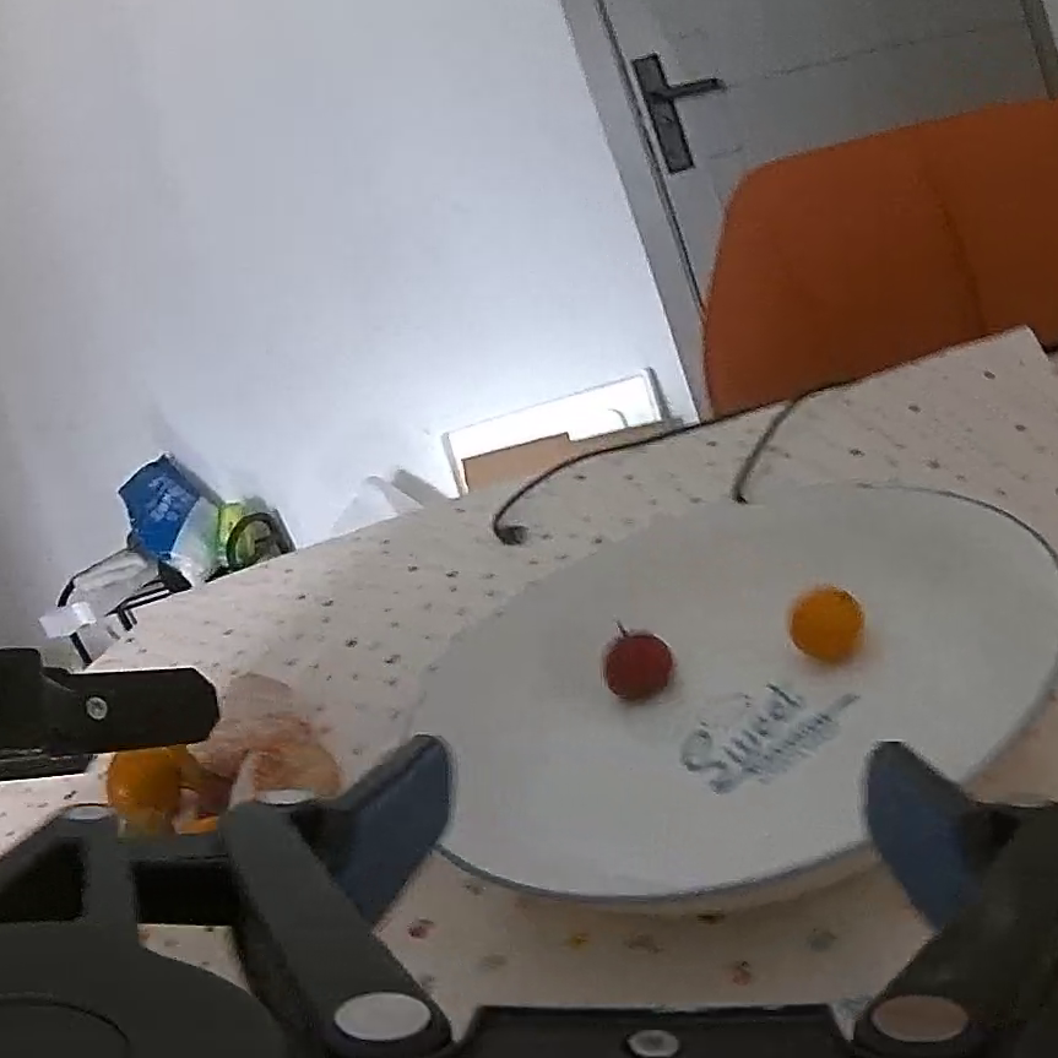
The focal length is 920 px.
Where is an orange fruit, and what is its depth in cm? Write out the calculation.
Position in the image: (828, 624)
Edges: (791, 612), (862, 635)
Apparent size = √((862 - 791)² + (635 - 612)²) = 75 px
True size ≈ 2.5 cm
Distance from the camera = focal length × true size / apparent size = 920 × 2.5 / 75 = 30.7 cm
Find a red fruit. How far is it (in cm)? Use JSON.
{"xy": [638, 668], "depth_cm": 31.6}
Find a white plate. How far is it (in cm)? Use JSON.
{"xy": [720, 790], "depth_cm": 26.4}
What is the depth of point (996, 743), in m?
0.19
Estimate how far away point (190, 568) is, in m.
1.85
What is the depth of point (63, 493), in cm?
208.6
